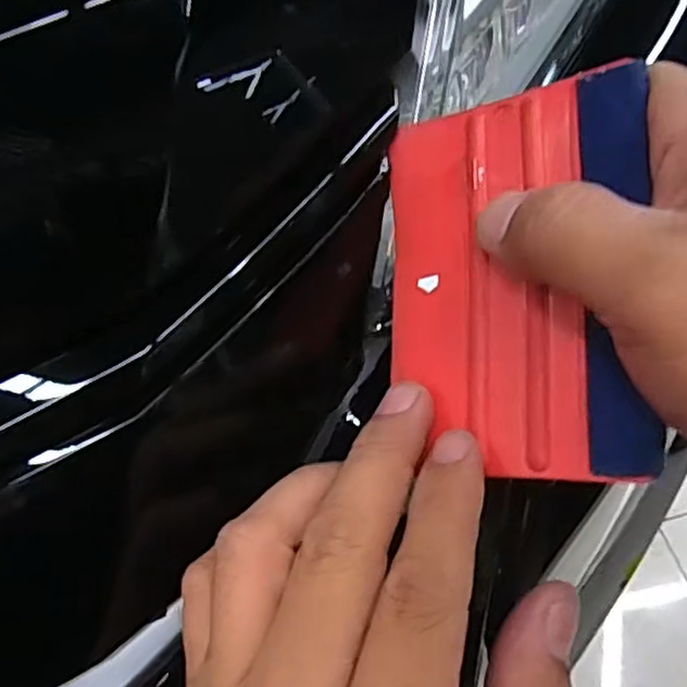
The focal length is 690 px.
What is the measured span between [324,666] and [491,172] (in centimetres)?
13.0

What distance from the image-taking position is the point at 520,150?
184mm

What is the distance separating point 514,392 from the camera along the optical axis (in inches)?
6.98

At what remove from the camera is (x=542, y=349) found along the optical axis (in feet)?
0.575

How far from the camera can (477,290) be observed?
187mm

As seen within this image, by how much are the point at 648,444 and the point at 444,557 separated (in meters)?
0.054

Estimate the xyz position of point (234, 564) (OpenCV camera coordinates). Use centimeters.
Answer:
(-2.6, 5.2, 16.1)

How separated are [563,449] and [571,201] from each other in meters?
0.059

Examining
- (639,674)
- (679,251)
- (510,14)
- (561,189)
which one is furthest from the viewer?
(639,674)

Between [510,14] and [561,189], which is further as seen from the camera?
[510,14]

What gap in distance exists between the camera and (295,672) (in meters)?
0.145

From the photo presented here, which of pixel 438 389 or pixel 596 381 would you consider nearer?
pixel 596 381

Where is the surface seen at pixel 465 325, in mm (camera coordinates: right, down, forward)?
(33, -5, 188)

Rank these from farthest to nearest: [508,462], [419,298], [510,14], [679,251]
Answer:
[510,14] > [419,298] > [508,462] > [679,251]

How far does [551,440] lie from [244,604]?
8.3 cm

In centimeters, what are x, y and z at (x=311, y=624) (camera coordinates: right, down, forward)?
(-0.7, 6.1, 14.9)

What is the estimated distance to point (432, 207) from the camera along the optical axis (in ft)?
0.653

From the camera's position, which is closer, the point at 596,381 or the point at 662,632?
the point at 596,381

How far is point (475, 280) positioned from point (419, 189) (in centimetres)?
3.4

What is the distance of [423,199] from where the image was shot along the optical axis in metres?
0.201

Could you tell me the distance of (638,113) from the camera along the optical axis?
6.44 inches

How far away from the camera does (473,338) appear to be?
0.186m
